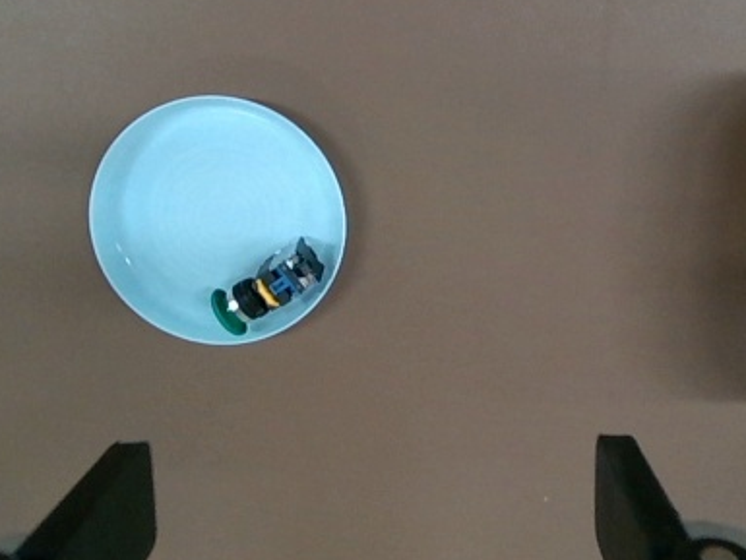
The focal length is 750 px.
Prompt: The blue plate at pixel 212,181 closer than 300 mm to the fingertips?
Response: no

